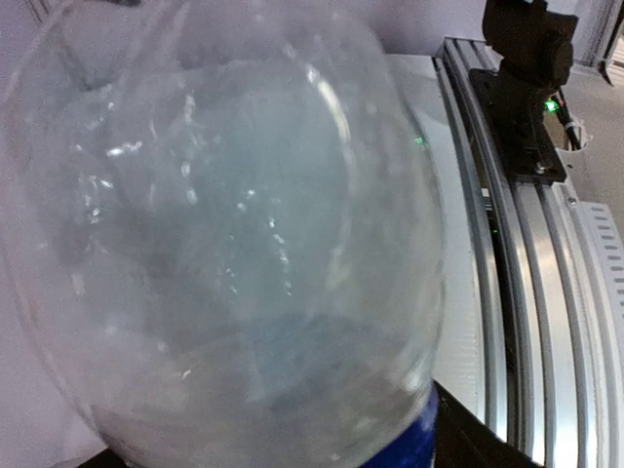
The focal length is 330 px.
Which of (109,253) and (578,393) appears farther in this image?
(109,253)

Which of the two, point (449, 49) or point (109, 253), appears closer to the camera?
point (109, 253)

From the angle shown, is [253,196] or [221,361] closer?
[221,361]

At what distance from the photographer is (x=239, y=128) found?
0.30 meters

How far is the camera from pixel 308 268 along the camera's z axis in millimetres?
250

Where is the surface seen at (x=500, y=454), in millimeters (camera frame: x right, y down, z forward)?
(40, 48, 51)

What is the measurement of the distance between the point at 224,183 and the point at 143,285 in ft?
0.37

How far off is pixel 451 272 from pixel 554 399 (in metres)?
0.12

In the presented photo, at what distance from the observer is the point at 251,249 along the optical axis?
25.9 centimetres

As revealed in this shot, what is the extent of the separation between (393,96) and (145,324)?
345 millimetres

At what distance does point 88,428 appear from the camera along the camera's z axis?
0.619 ft

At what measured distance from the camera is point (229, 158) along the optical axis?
293mm

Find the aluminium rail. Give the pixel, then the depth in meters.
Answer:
(546, 292), 0.209 meters

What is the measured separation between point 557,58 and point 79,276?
46.2 centimetres

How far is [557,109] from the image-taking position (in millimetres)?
317

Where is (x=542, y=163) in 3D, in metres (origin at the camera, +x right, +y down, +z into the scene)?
(0.228, -0.064, 0.266)

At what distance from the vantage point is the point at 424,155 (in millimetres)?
301

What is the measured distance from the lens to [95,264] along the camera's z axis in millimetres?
257
